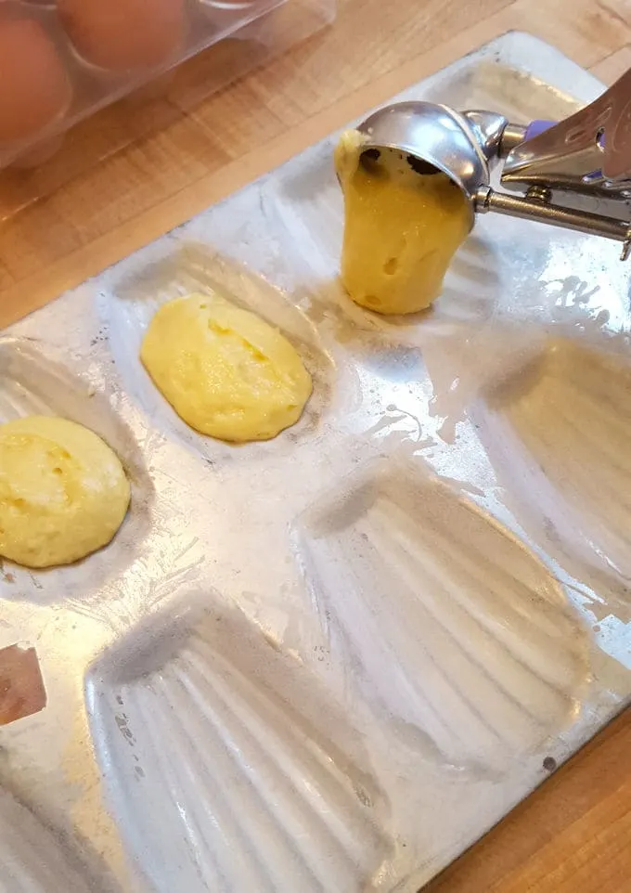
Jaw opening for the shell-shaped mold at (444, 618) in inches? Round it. 2
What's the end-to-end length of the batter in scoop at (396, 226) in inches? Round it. 2
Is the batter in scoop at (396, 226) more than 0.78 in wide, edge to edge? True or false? True.
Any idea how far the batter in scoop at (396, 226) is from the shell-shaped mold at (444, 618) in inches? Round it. 4
